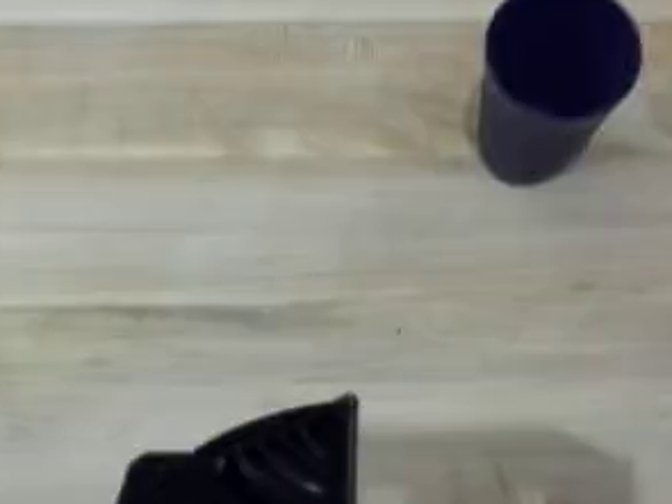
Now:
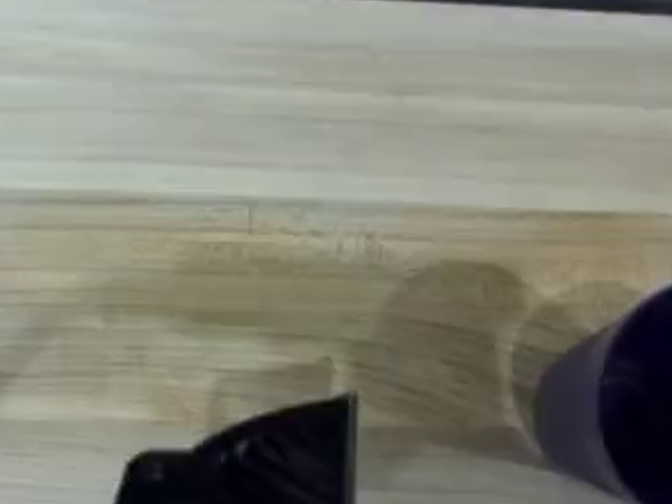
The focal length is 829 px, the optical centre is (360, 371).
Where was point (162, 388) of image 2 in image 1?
[230, 137]
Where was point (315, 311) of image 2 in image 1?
[329, 87]
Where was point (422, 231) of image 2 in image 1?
[400, 35]
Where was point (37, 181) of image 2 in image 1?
[148, 16]
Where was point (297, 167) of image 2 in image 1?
[315, 0]
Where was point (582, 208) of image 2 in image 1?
hidden
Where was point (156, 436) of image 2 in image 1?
[226, 167]
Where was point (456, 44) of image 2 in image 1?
out of view
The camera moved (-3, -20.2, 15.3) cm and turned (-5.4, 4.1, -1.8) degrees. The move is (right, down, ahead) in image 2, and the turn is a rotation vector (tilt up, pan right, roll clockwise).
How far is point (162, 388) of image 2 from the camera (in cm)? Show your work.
Match in image 1: (230, 137)
Lens distortion: small
With the camera's turn undone = (230, 137) rotated by (5.4, -4.1, 1.8) degrees = (172, 41)
Disparity in y = 41 - 388 = -347 px
Pixels from centre = 41 - 371 = -330 px
Depth = (focal length * move down - pixels from centre * move ahead) / disparity = (829 * (-20.2) - (-330) * 15.3) / (-347) = (-16745.8 - (-5049)) / (-347) = -11696.8 / (-347) = 33.7 cm
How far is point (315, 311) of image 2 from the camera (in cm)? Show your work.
Match in image 1: (329, 87)
Lens distortion: small
With the camera's turn undone = (329, 87) rotated by (5.4, -4.1, 1.8) degrees = (278, -7)
Disparity in y = -7 - 311 = -318 px
Pixels from centre = -7 - 371 = -378 px
Depth = (focal length * move down - pixels from centre * move ahead) / disparity = (829 * (-20.2) - (-378) * 15.3) / (-318) = (-16745.8 - (-5783.4)) / (-318) = -10962.4 / (-318) = 34.5 cm
